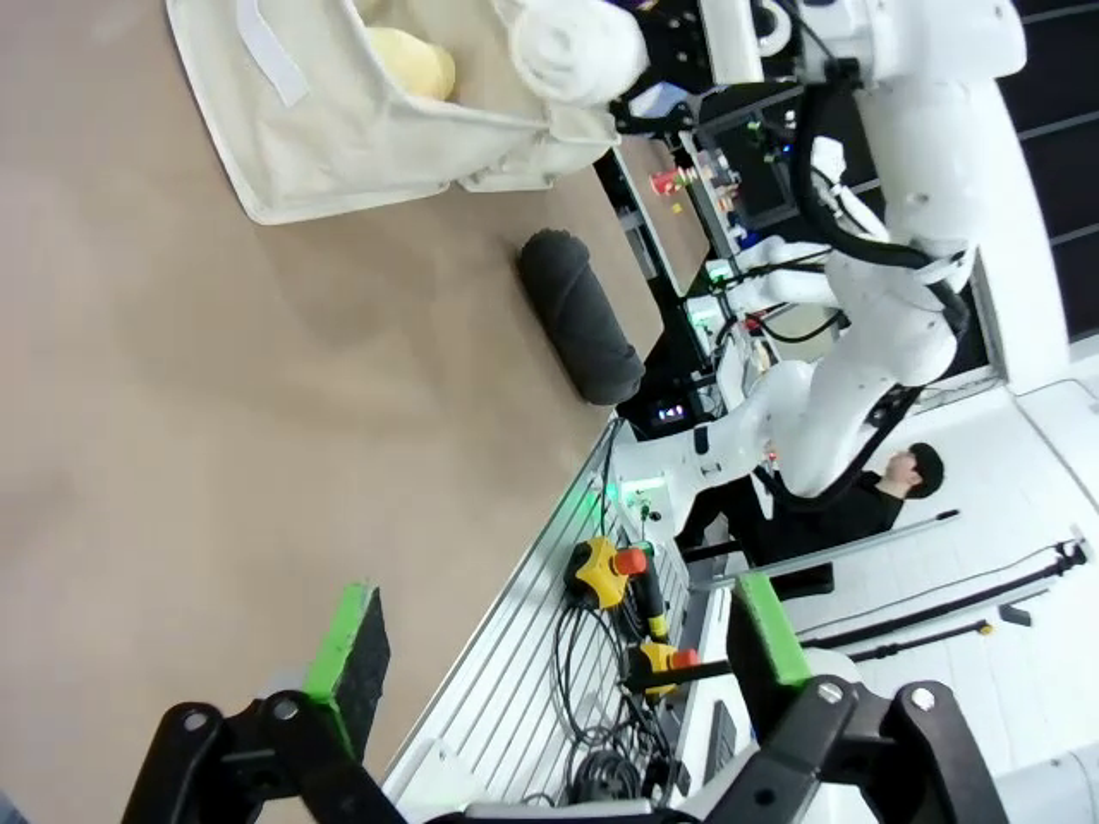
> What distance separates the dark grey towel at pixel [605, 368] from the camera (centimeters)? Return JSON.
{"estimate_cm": 69.2}
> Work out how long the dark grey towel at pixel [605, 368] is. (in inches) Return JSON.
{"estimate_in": 8.2}
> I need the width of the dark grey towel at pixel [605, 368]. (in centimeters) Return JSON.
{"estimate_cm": 7.5}
